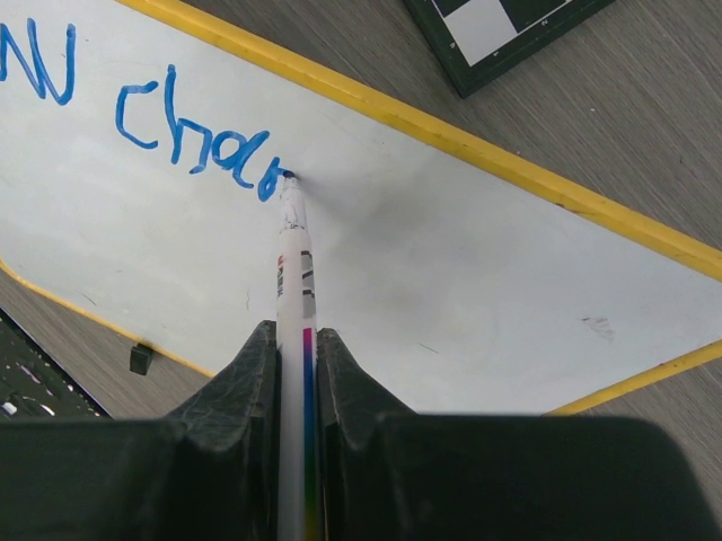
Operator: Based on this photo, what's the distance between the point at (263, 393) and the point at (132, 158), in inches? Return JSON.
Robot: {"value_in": 5.5}
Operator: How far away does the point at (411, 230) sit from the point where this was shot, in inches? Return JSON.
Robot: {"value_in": 6.8}
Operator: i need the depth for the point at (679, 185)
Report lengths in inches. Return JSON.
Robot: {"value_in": 14.7}
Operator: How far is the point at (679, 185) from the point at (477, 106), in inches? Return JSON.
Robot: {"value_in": 6.1}
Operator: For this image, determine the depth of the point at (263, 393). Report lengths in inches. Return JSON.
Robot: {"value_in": 3.6}
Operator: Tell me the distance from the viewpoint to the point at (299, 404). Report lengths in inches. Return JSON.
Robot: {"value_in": 4.0}
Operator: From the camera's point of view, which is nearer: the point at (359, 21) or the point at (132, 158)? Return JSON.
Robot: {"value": "point at (132, 158)"}
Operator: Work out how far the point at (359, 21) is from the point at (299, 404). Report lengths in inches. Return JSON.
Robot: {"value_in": 12.6}
